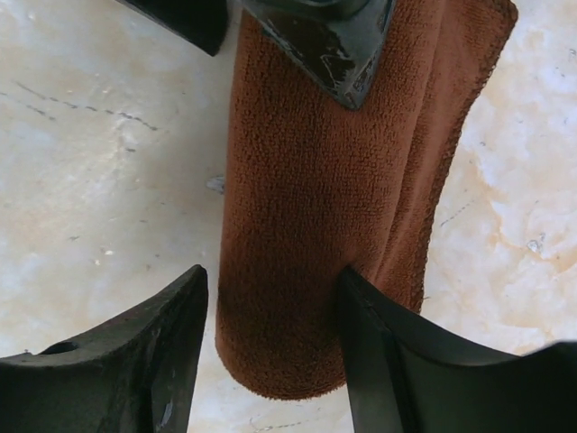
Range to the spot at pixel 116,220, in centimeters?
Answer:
15.6 cm
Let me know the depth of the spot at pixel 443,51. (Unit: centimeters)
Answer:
15.0 cm
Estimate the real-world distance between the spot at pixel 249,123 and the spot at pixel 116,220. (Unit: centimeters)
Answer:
7.5 cm
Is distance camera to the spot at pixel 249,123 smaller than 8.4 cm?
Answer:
Nope
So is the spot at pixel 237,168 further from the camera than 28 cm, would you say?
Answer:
Nope
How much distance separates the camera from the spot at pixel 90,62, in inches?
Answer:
5.5 in
